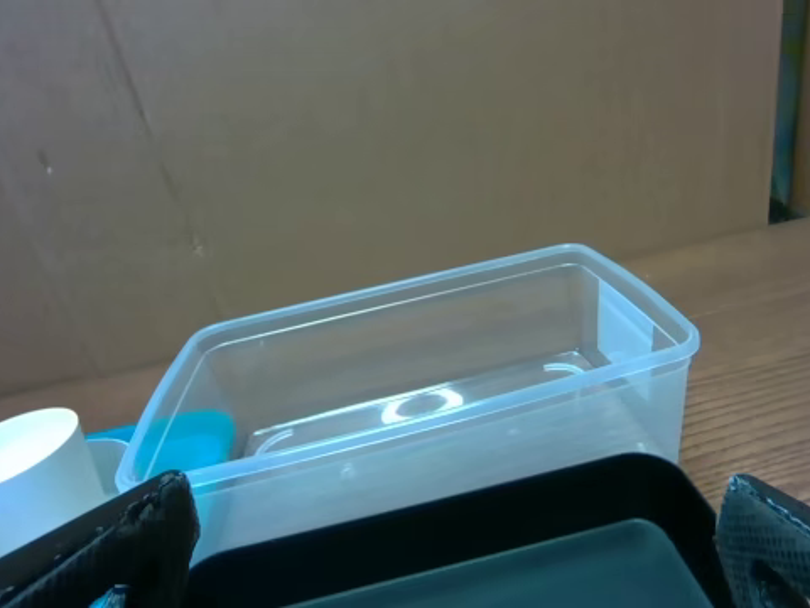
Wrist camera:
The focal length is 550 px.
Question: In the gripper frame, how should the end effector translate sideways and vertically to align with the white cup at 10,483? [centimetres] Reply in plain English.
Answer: Shift 23.9 cm left and 13.9 cm down.

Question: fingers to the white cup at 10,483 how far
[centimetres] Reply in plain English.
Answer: roughly 31.5 cm

